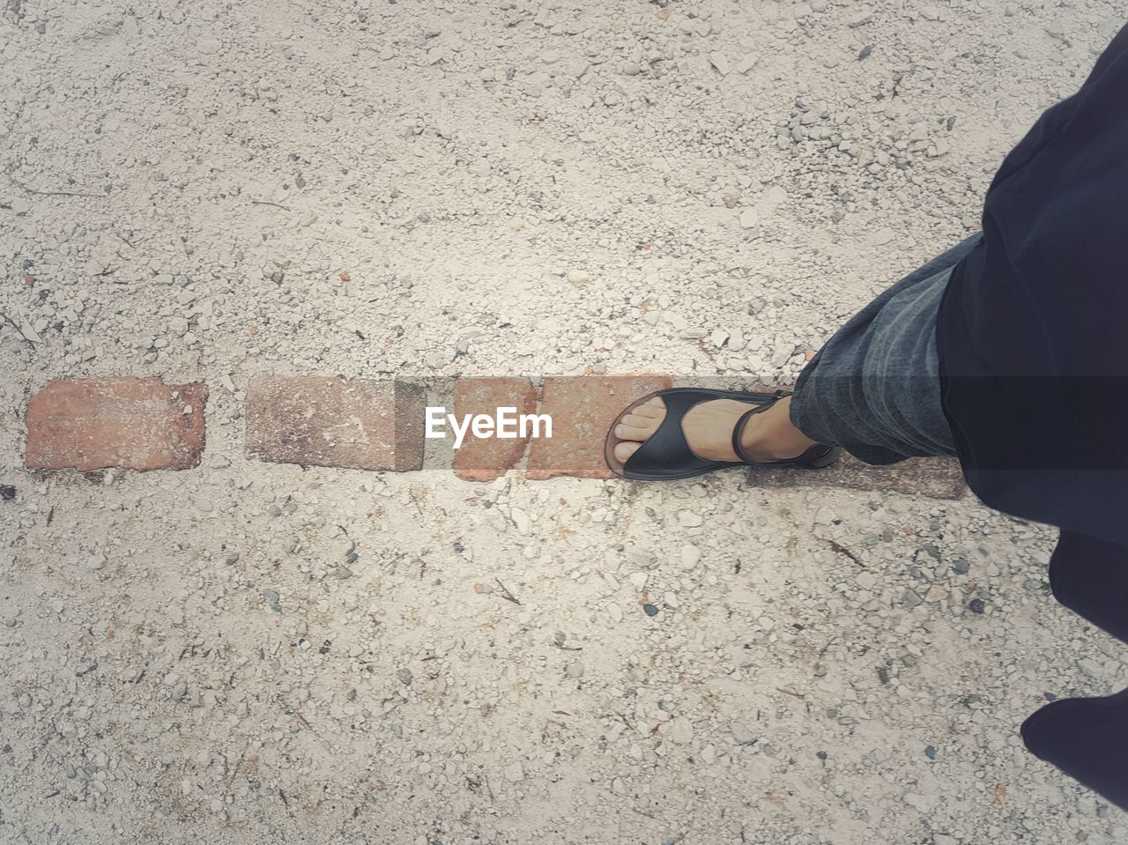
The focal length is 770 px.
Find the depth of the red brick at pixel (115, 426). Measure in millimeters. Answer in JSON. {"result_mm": 862}
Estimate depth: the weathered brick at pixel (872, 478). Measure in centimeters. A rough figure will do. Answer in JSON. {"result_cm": 81}
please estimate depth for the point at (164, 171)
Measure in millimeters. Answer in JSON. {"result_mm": 880}
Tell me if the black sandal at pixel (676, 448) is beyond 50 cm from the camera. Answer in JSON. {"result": true}
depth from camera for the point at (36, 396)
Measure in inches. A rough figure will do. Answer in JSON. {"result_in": 34}
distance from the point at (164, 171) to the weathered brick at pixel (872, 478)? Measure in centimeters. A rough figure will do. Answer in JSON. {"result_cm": 86}
